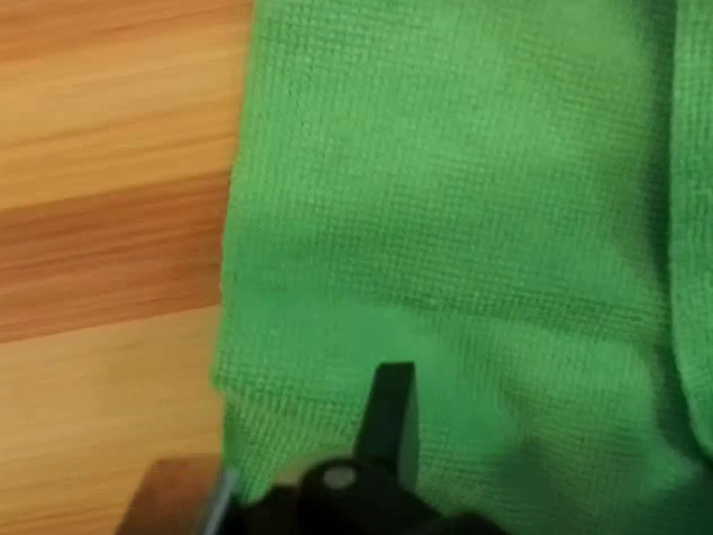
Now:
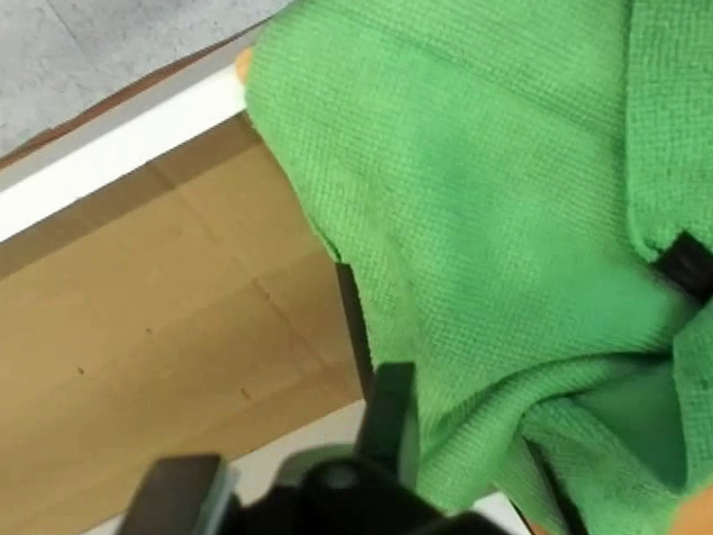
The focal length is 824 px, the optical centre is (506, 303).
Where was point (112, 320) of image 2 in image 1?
out of view
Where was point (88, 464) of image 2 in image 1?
out of view
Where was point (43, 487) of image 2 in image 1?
out of view
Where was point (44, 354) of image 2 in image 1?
out of view
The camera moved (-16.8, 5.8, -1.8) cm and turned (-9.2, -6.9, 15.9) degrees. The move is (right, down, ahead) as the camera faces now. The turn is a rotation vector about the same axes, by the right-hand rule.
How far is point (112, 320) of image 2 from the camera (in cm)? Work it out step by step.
Same point in image 1: out of view, so can't triangulate
Depth by eye ≈ 34.6 cm
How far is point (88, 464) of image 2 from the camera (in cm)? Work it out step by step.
Same point in image 1: out of view, so can't triangulate
Depth by eye ≈ 39.8 cm
